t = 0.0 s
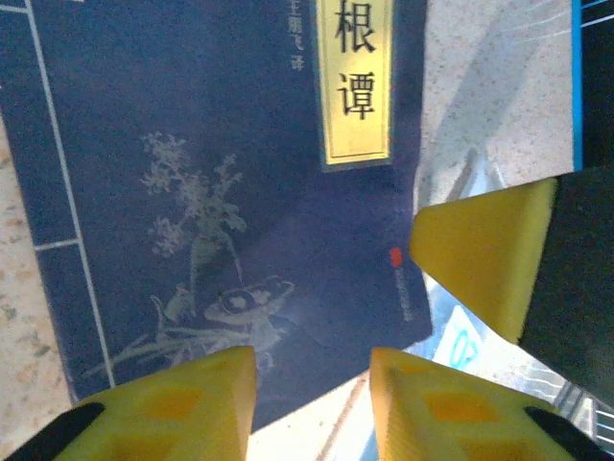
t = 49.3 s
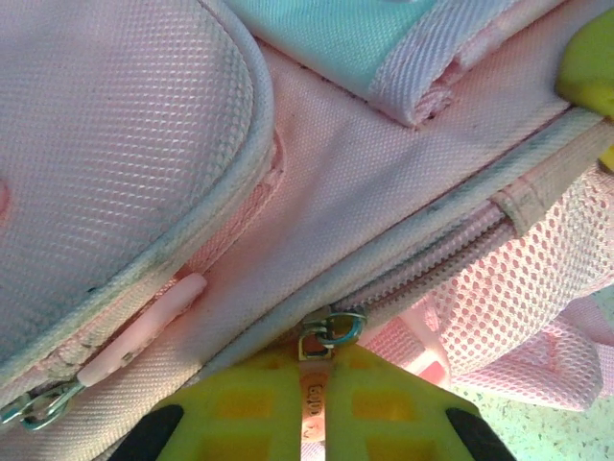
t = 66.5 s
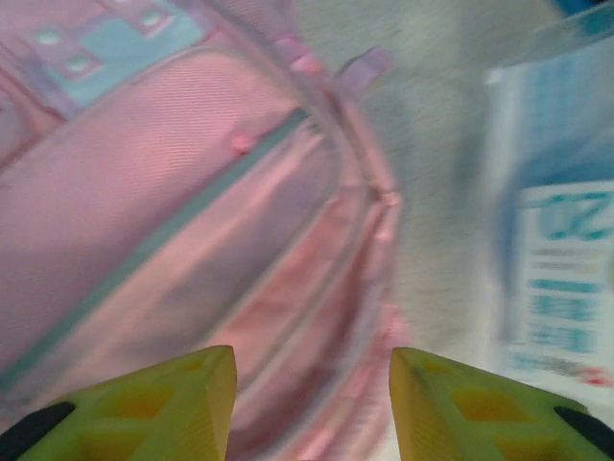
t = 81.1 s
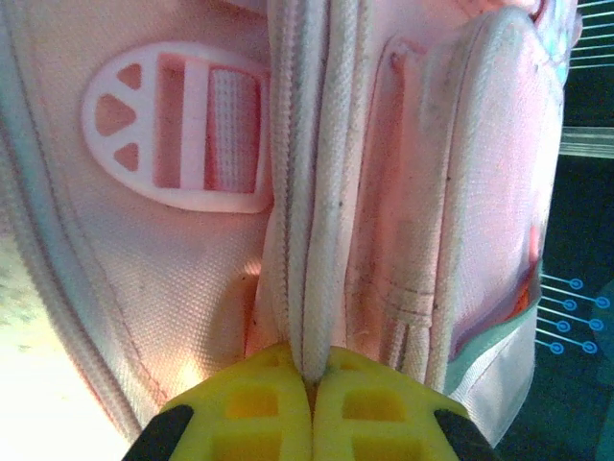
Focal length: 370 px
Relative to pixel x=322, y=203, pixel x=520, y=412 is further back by 0.52 metres.
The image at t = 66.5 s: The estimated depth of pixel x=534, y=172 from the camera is 0.21 metres.
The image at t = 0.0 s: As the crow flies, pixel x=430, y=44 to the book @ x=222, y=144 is 0.15 metres.
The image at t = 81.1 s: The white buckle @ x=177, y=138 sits 0.08 metres from the camera.
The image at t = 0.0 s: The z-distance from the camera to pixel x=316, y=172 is 0.13 metres.
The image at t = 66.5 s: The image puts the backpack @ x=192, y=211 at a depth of 0.21 metres.
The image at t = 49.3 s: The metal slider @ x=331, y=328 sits 0.09 metres from the camera.
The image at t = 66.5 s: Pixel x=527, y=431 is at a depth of 0.06 metres.
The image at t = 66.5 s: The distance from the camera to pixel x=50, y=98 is 0.23 metres.
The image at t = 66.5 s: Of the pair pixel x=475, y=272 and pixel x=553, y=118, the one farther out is pixel x=475, y=272.
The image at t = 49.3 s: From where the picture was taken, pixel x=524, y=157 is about 0.08 metres away.
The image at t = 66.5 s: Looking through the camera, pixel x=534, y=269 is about 0.20 metres away.
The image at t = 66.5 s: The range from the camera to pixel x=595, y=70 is 0.20 metres.
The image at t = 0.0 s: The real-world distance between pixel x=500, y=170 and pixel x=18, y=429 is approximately 0.28 metres.
